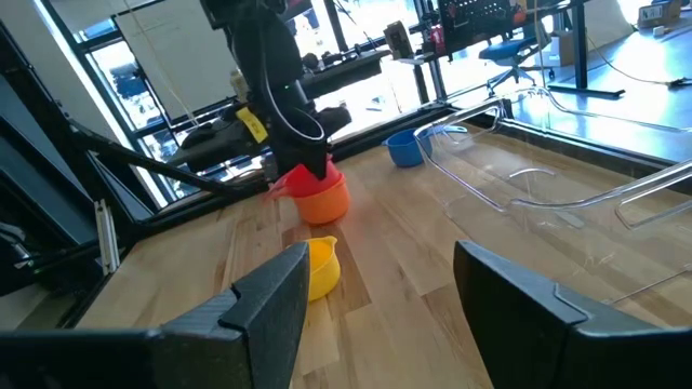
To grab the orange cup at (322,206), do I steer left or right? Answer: Left
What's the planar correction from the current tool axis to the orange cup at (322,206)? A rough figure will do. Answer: 2 inches to the left / 5 inches down
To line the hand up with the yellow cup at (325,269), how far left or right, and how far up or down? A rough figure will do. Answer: 2 inches to the left / 6 inches down
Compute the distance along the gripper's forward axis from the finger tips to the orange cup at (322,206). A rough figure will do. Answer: Approximately 15 inches
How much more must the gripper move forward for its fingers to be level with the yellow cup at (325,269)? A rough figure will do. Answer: Approximately 9 inches
